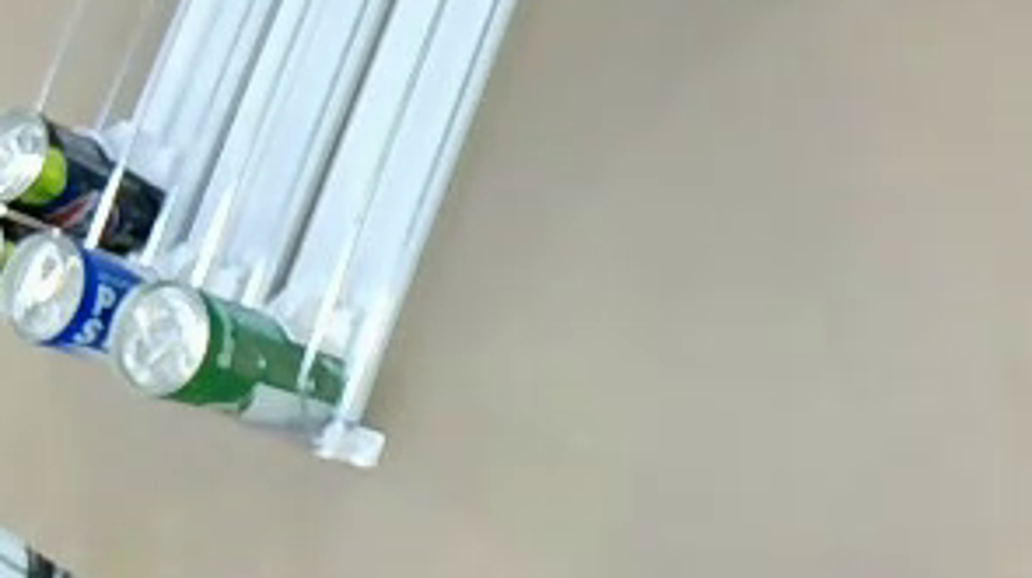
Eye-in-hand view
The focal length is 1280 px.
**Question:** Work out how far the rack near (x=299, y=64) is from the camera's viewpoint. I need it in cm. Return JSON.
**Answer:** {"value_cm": 70.7}

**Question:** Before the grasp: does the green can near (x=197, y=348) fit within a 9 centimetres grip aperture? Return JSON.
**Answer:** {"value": true}

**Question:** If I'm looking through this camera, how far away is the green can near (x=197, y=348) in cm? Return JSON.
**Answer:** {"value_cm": 52.9}

